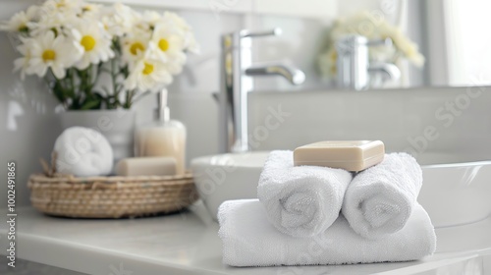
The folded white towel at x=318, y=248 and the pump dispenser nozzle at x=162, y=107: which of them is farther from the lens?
the pump dispenser nozzle
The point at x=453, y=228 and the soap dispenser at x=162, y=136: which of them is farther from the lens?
the soap dispenser at x=162, y=136
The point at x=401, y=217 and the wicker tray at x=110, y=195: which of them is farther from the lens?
the wicker tray at x=110, y=195
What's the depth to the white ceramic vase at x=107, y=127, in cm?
about 203.3 cm
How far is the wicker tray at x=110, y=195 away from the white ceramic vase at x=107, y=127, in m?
about 0.182 m
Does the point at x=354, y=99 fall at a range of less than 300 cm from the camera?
yes
